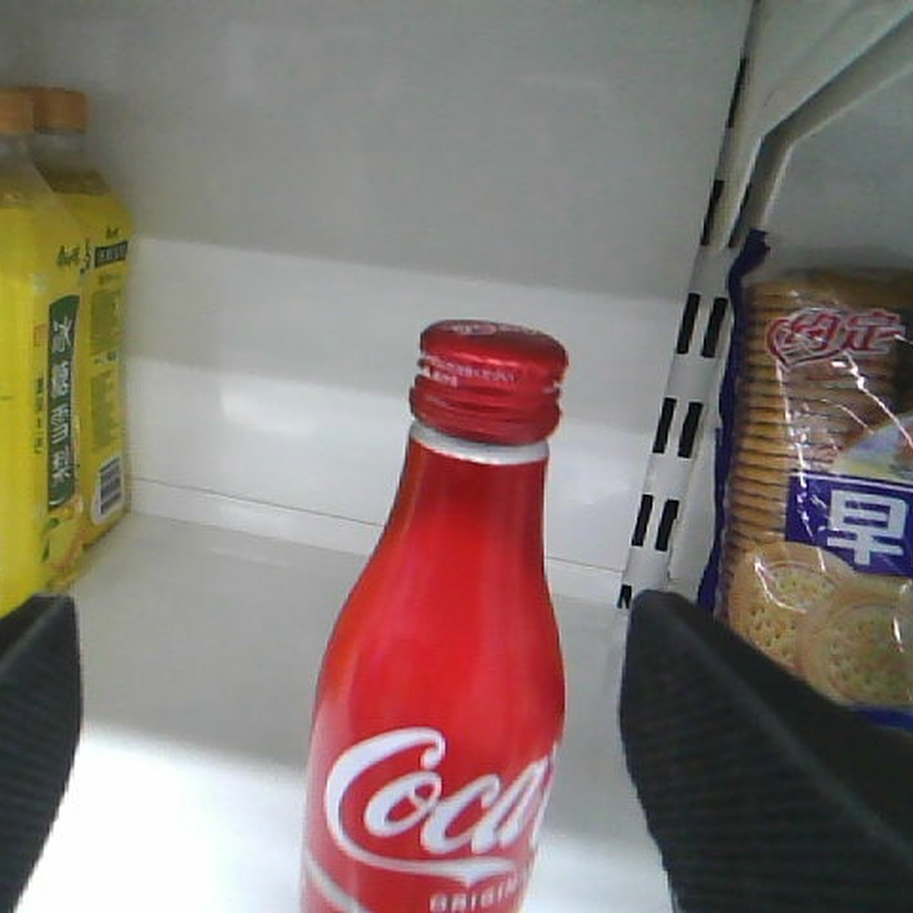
(1) Answer left or right: which side of the coke is the hand on in the photo? Return JSON.
Solution: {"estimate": "left"}
(2) Please indicate whether the red cap at (487, 385) is to the left or right of the robot's gripper in the image. Return JSON.
Solution: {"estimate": "right"}
(3) Determine whether the red cap at (487, 385) is down or up from the coke in the image. Return JSON.
Solution: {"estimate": "up"}
